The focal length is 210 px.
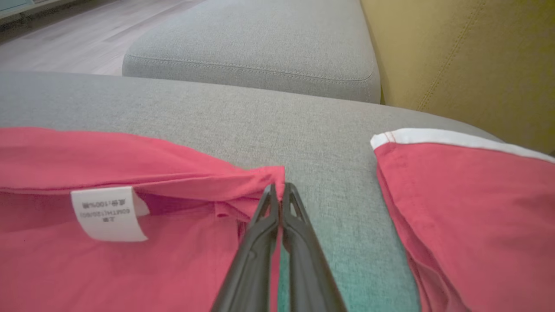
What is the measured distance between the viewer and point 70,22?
1.625 m

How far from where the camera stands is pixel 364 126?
0.217 meters

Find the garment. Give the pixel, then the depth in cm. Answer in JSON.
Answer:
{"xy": [182, 259], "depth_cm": 10.8}

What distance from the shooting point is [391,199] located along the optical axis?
0.459ft

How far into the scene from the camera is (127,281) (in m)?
0.100

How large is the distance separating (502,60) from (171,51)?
534 millimetres

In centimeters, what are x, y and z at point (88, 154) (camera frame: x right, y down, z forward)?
(-10.4, -1.0, 11.4)

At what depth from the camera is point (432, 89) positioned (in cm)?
34.1

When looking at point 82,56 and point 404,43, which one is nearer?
point 404,43

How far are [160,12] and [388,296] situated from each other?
2480 millimetres

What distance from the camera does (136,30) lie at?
1485 millimetres

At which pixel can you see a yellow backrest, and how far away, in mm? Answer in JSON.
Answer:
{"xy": [468, 60], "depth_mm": 290}

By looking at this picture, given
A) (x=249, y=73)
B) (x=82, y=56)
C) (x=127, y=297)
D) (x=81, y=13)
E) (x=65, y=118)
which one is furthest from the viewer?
(x=81, y=13)

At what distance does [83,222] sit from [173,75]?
1.300 ft

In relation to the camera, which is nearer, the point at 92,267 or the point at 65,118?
the point at 92,267

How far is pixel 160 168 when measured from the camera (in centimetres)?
11.4

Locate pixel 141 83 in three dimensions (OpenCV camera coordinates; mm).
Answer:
(-168, -110, 259)

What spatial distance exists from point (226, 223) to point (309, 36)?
0.447m

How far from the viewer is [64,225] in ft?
0.370
